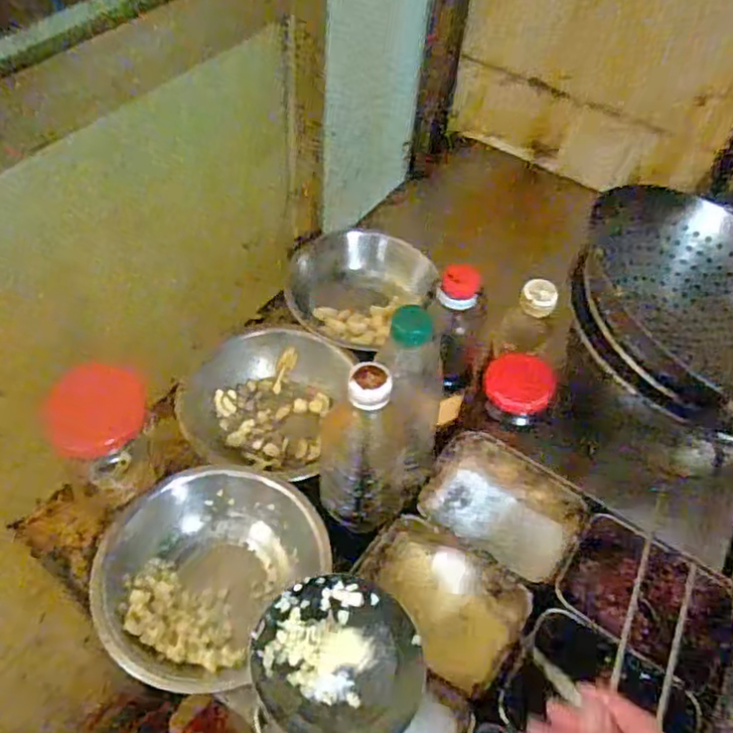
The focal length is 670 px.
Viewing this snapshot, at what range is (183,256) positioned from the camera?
25.57 inches

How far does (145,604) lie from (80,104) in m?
0.391

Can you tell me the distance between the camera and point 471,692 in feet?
1.766

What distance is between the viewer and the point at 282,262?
0.813m

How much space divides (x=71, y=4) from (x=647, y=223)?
0.581m

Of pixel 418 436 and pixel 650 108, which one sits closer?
pixel 418 436

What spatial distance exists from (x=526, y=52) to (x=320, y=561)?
784mm

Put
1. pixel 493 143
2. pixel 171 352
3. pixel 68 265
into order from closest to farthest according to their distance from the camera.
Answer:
pixel 68 265 < pixel 171 352 < pixel 493 143

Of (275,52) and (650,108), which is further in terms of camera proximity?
(650,108)

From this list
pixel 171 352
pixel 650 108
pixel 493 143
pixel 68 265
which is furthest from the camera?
pixel 493 143

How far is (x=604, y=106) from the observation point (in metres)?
0.967

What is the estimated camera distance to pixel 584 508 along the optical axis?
617 millimetres

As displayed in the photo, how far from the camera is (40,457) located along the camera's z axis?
63.1cm

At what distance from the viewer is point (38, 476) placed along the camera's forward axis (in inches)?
25.08

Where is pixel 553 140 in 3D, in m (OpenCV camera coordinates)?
(0.287, -0.347, 1.034)

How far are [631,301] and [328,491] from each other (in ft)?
1.312

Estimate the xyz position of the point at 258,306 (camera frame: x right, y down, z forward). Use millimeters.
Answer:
(-130, -72, 811)

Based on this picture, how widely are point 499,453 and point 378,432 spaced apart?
12.9cm

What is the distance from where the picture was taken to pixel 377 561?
59.3 centimetres

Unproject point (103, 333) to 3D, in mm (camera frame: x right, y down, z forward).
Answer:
(-240, -30, 616)

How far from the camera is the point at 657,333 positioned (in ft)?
2.423

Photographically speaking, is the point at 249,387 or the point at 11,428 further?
the point at 249,387

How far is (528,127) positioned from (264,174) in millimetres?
519
